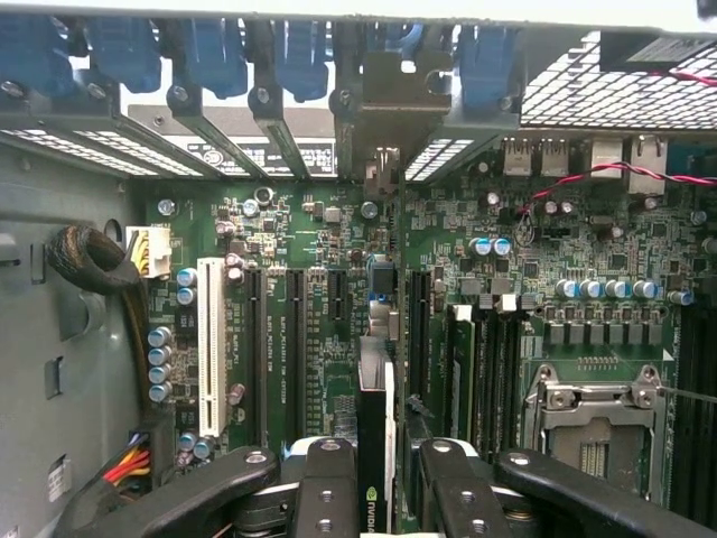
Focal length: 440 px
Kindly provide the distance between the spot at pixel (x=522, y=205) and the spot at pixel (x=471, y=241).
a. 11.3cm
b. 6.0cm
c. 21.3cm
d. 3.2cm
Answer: d. 3.2cm
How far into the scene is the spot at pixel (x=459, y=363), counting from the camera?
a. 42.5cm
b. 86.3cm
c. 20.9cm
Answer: c. 20.9cm
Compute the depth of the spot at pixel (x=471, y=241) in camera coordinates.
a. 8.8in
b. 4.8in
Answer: a. 8.8in
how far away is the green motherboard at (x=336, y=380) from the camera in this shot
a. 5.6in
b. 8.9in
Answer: b. 8.9in
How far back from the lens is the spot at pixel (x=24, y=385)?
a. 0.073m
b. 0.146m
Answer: b. 0.146m
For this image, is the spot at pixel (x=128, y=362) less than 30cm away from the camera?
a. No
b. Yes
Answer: b. Yes
